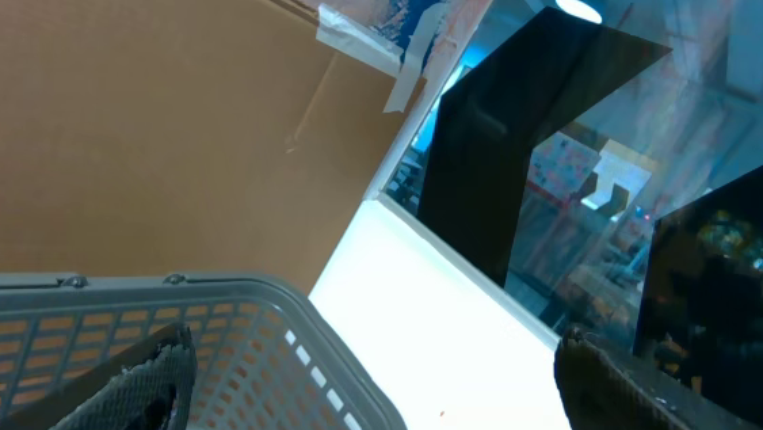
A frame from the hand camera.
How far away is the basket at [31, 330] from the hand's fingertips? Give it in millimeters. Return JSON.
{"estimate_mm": 442}
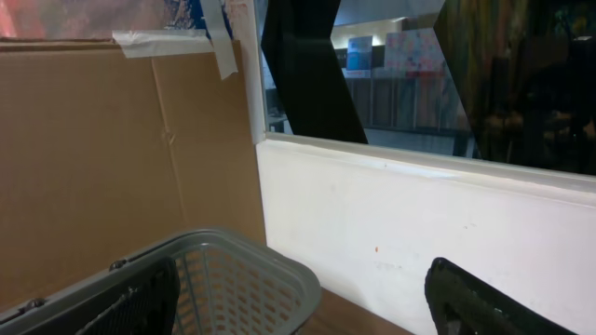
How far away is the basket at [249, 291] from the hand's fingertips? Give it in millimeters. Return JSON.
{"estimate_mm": 435}
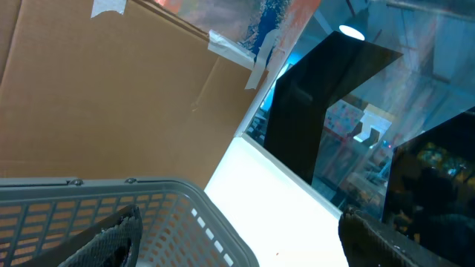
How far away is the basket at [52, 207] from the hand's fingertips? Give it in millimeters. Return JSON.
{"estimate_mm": 440}
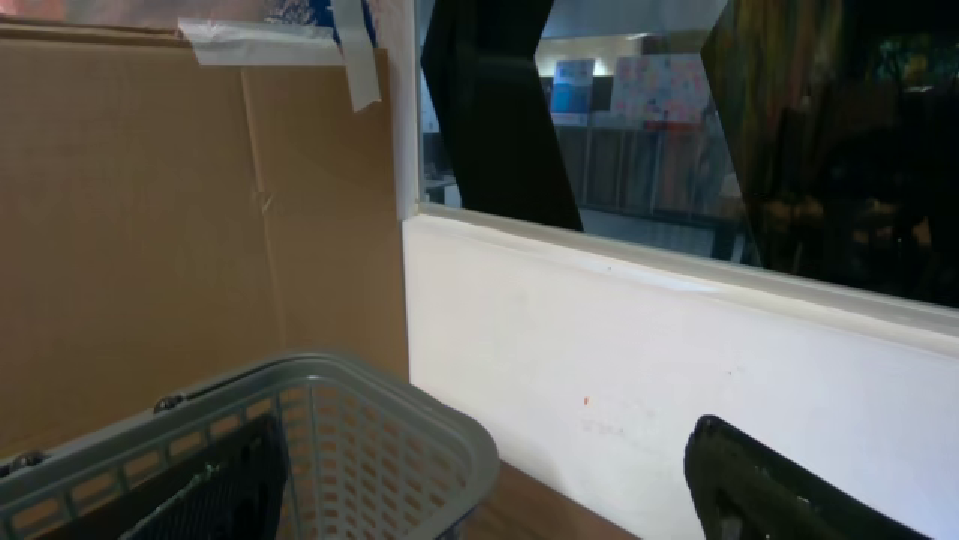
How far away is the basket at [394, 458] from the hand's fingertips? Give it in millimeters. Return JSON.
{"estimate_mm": 422}
